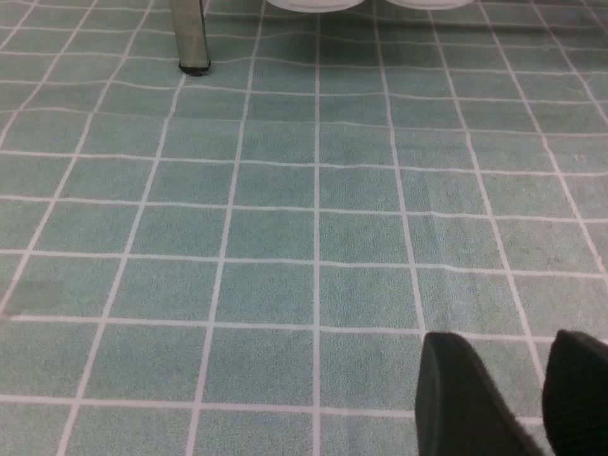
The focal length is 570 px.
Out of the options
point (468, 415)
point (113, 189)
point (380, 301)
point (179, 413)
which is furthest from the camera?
point (113, 189)

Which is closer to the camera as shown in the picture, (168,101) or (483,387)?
(483,387)

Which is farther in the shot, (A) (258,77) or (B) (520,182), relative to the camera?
(A) (258,77)

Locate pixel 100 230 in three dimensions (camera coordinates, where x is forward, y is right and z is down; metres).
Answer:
(0.311, -0.111, 0.001)

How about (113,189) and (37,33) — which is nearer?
(113,189)

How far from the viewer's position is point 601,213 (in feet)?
1.090

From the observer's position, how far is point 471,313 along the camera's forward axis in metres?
0.276

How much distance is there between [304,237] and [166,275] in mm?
76

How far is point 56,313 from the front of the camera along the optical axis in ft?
0.881

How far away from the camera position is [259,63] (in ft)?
1.480

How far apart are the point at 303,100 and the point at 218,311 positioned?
0.644 ft

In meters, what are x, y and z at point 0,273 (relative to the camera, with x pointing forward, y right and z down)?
(0.286, -0.153, 0.023)

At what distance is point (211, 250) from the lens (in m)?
0.302

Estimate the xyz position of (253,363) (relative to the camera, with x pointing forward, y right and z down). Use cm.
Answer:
(25.2, -2.2, 6.0)

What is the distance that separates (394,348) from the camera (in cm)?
26.1

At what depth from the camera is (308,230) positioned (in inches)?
12.38

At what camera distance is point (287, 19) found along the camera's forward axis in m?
0.508

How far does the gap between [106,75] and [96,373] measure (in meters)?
0.264

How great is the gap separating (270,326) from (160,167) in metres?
0.140

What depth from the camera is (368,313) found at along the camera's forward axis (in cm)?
27.4

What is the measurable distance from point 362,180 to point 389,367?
0.430 ft

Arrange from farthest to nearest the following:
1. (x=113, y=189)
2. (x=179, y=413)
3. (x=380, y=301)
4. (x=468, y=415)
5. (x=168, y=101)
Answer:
(x=168, y=101)
(x=113, y=189)
(x=380, y=301)
(x=179, y=413)
(x=468, y=415)
